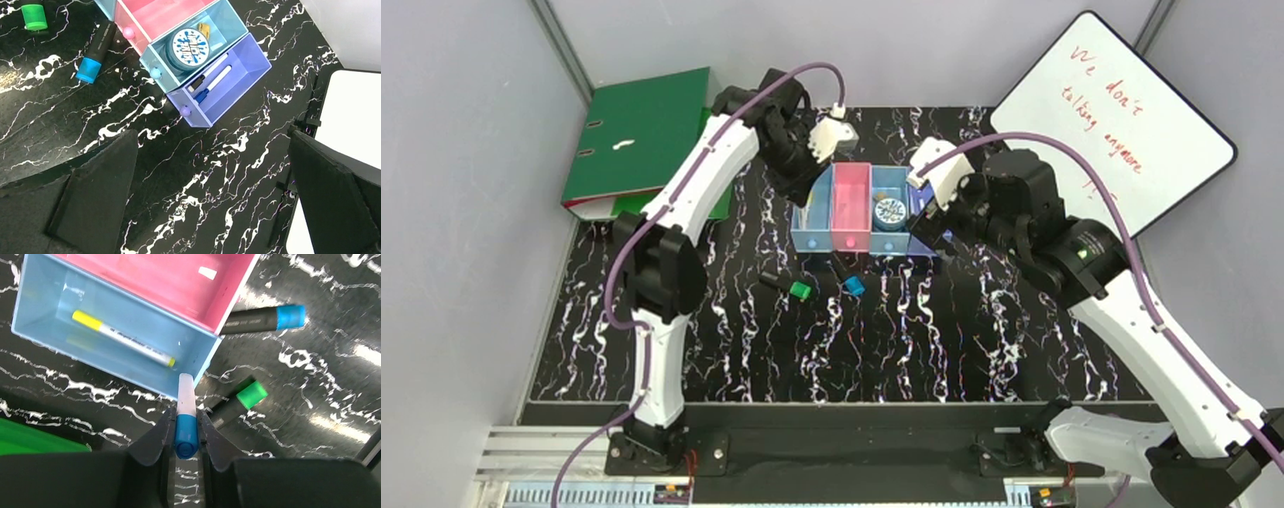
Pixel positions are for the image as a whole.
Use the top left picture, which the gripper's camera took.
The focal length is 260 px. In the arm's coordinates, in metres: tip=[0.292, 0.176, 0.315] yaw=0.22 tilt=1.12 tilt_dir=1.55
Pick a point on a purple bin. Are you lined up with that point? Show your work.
Purple bin: pixel (221, 81)
Where the gripper would land, going straight down: (130, 147)
Error right in the picture ≈ 0.159 m
Error up in the picture ≈ 0.122 m
Picture right, in the arm's axes = (cos(yaw), sin(yaw)) = (cos(0.22), sin(0.22)) = (0.976, 0.218)
Picture up, in the arm's axes = (-sin(yaw), cos(yaw)) = (-0.218, 0.976)
Move = error right × picture right + error up × picture up = 0.159 × (0.976, 0.218) + 0.122 × (-0.218, 0.976) = (0.129, 0.154) m
New position = tip + move = (0.292, 0.176) + (0.129, 0.154) = (0.421, 0.330) m
Length of the move = √(0.129² + 0.154²) = 0.201 m
Lined up (within 0.02 m)? 0.201 ≥ 0.02, so no
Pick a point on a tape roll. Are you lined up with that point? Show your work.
Tape roll: pixel (190, 49)
Where the gripper would land, going straight down: (130, 147)
Error right in the picture ≈ 0.070 m
Error up in the picture ≈ 0.148 m
Picture right, in the arm's axes = (cos(yaw), sin(yaw)) = (cos(0.22), sin(0.22)) = (0.976, 0.218)
Picture up, in the arm's axes = (-sin(yaw), cos(yaw)) = (-0.218, 0.976)
Move = error right × picture right + error up × picture up = 0.070 × (0.976, 0.218) + 0.148 × (-0.218, 0.976) = (0.036, 0.160) m
New position = tip + move = (0.292, 0.176) + (0.036, 0.160) = (0.328, 0.336) m
Length of the move = √(0.036² + 0.160²) = 0.164 m
Lined up (within 0.02 m)? 0.164 ≥ 0.02, so no
